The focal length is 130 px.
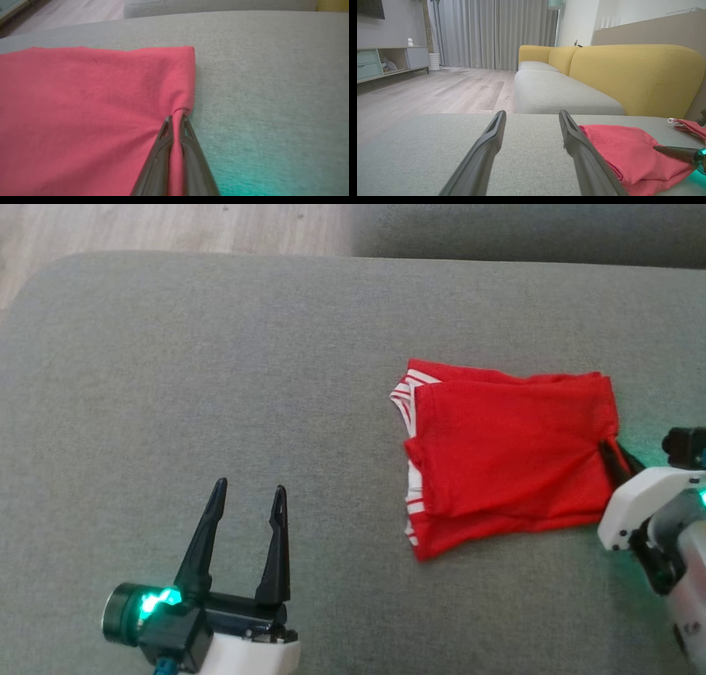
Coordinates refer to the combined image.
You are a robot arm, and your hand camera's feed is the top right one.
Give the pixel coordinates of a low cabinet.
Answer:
(373, 62)

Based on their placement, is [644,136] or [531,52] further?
[531,52]

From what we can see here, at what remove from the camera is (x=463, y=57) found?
3.383 m

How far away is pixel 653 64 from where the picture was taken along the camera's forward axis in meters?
0.625

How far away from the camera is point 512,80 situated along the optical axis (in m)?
2.479

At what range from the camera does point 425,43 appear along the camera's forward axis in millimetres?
2679

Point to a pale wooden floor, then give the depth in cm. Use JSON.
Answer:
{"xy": [425, 89], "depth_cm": 164.2}

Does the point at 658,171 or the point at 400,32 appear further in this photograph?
the point at 400,32

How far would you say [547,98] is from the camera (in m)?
0.672

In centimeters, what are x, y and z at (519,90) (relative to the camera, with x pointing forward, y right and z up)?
(102.5, -9.7, 10.4)

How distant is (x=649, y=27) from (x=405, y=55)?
293.2cm

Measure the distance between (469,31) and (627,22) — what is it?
3219mm

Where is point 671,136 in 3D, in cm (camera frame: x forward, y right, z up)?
(36.1, 40.0, -9.3)

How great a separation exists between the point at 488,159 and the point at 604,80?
1078 millimetres

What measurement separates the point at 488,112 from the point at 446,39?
3.065 metres

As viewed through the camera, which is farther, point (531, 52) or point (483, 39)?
point (483, 39)

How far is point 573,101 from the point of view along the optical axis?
673 millimetres

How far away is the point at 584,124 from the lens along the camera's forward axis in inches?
15.44

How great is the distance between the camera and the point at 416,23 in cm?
244.2

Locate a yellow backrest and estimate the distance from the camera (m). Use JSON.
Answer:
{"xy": [629, 76], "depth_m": 0.748}
